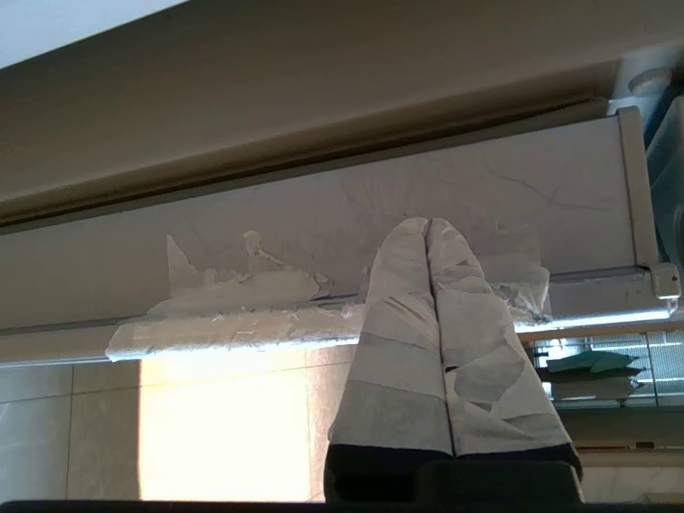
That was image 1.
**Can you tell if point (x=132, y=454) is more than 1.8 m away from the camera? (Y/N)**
N.

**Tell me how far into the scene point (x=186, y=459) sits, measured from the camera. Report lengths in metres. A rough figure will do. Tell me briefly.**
Roughly 1.5 m from the viewpoint.

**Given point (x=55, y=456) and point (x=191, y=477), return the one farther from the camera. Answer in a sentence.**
I think point (x=191, y=477).

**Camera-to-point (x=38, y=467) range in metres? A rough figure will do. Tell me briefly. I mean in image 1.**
1.1 m or so.

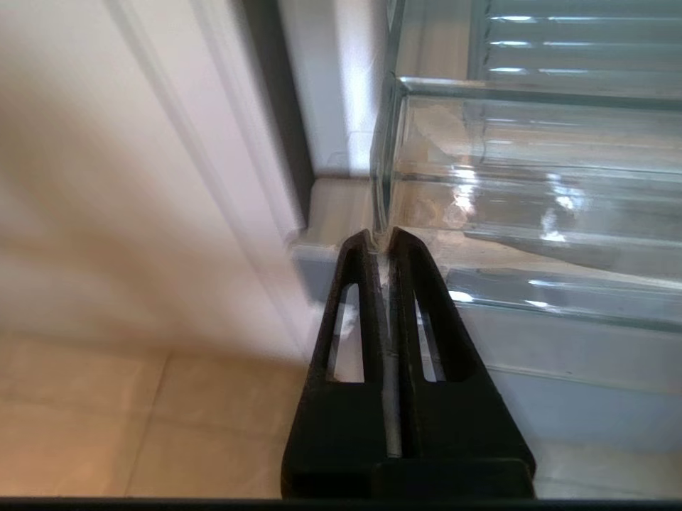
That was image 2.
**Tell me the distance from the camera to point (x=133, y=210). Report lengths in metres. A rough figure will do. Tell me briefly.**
Roughly 0.5 m from the viewpoint.

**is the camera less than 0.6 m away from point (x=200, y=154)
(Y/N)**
Y.

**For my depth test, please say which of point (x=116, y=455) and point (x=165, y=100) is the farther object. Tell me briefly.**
Point (x=116, y=455), by depth.

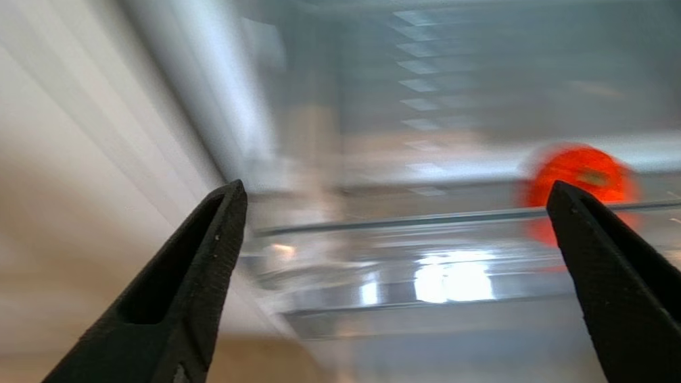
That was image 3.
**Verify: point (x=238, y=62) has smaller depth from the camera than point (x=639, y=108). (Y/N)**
Y.

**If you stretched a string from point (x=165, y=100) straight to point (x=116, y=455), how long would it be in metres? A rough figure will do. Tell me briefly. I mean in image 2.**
Roughly 1.0 m in a straight line.

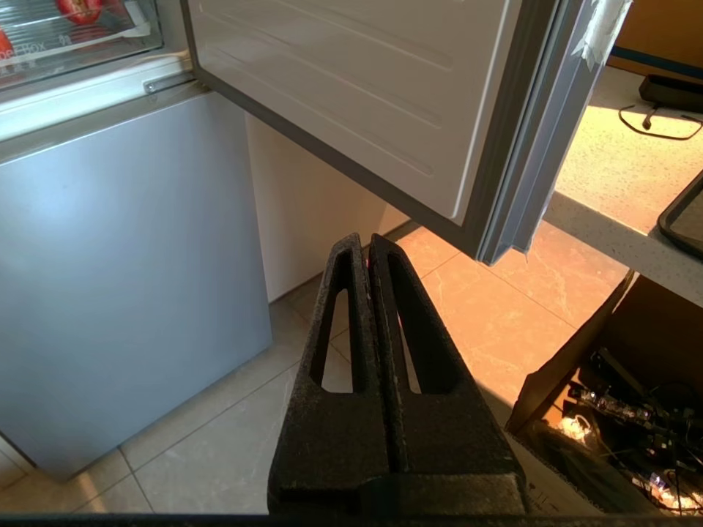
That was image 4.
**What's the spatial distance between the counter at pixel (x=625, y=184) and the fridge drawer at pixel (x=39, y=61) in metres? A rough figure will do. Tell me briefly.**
Approximately 0.8 m.

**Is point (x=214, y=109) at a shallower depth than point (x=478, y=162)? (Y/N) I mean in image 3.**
Y.

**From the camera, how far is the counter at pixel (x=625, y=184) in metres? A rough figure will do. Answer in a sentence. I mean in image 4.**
It's 0.5 m away.

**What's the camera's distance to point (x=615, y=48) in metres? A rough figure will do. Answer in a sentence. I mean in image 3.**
It's 0.4 m away.

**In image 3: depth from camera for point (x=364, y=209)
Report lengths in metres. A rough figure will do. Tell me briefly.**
About 0.4 m.

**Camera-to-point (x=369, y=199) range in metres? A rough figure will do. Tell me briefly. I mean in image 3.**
Depth: 0.5 m.

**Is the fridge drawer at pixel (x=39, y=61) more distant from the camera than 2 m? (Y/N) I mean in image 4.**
N.

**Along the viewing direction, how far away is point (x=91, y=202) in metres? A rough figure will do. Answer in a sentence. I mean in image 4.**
It's roughly 0.7 m from the lens.

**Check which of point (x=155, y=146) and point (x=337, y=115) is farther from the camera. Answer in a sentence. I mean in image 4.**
I'd go with point (x=155, y=146).

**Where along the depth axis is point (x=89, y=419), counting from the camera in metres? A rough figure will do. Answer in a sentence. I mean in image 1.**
The depth is 1.3 m.

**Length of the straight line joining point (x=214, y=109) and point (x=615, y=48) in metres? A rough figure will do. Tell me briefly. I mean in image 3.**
About 0.4 m.

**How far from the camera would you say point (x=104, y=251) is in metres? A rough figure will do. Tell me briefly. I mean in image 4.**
0.8 m, roughly.

